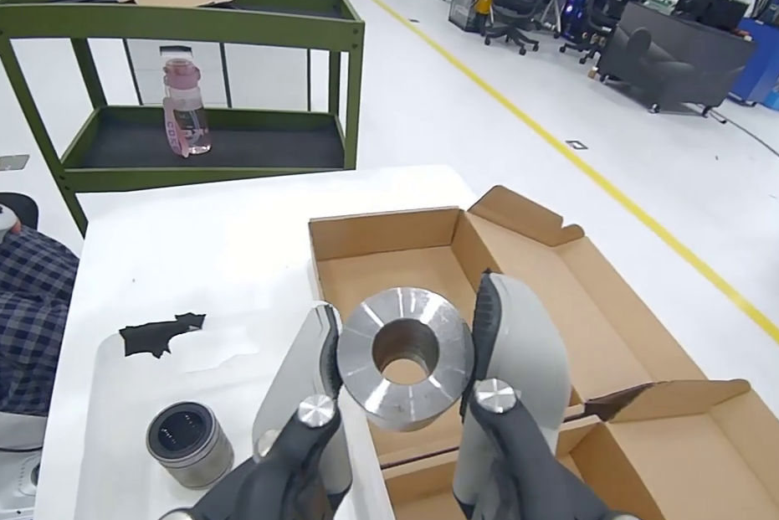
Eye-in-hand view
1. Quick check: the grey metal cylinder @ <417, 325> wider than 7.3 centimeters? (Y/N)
N
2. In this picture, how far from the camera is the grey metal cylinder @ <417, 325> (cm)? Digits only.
11.8
